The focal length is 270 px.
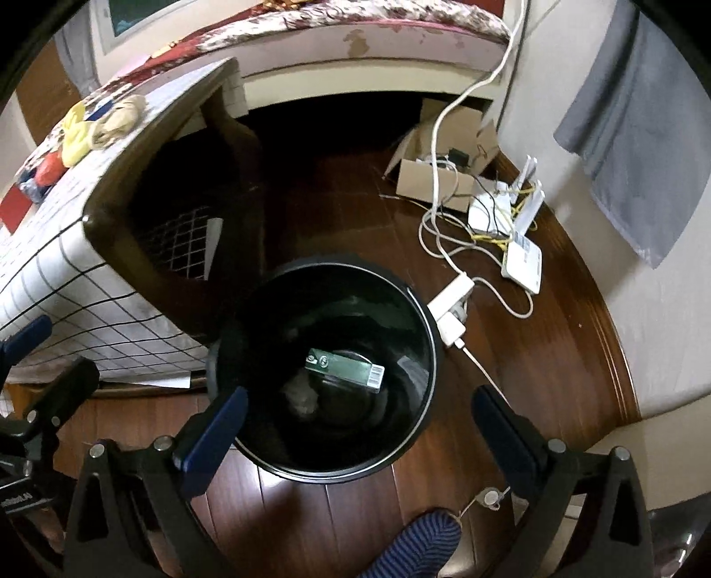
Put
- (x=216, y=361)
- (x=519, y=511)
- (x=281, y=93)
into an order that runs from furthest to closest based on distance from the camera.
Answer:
(x=281, y=93) → (x=519, y=511) → (x=216, y=361)

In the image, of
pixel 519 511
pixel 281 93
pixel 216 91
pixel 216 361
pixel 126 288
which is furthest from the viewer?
pixel 281 93

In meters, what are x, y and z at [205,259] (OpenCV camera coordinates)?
(-0.328, -0.100, 0.515)

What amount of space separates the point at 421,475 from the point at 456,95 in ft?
3.196

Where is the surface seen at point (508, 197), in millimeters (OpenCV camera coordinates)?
(435, -315, 663)

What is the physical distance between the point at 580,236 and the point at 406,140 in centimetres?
58.0

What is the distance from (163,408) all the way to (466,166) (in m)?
1.026

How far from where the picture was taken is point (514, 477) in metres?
0.065

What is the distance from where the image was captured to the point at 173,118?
0.174 meters

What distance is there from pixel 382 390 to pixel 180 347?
1.066 ft

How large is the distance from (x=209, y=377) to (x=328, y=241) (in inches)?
18.17

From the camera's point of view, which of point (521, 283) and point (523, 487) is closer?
point (523, 487)

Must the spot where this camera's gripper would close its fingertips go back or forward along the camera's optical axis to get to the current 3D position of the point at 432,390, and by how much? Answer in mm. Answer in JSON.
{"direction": "forward", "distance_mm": 107}

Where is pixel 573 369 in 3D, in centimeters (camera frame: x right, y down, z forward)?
(48.9, 14.3, 46.8)

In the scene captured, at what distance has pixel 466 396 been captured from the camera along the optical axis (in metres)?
0.465

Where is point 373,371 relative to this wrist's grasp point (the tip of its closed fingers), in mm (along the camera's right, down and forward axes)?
(22, 68, 305)

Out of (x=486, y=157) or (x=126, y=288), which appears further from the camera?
(x=486, y=157)

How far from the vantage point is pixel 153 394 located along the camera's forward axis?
1.434 feet

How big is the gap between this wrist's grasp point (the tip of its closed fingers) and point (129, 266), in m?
0.176

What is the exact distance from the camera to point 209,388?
243 millimetres

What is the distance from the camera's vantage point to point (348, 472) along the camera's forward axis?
8.12 inches

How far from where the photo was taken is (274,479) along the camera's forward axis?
0.401 metres

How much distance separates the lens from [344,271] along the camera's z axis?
317mm

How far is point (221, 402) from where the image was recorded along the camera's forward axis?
0.089 meters

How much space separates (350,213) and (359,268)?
429mm

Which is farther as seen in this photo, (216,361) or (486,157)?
(486,157)

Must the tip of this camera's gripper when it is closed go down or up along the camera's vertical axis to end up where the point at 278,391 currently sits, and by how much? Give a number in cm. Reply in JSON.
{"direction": "down", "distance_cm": 9.5}
